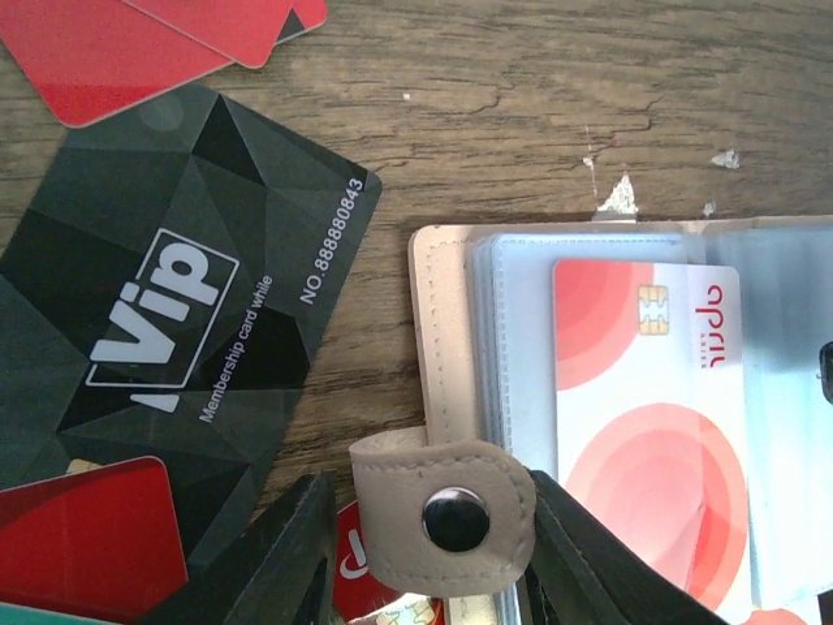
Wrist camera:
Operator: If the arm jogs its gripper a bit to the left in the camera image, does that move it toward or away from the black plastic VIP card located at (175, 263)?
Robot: Toward
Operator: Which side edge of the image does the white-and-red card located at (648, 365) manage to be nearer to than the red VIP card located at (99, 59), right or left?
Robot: Right
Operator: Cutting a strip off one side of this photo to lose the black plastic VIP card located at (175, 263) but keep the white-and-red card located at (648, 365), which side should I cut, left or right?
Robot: Left
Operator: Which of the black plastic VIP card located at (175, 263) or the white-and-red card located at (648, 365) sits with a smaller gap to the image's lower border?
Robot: The white-and-red card
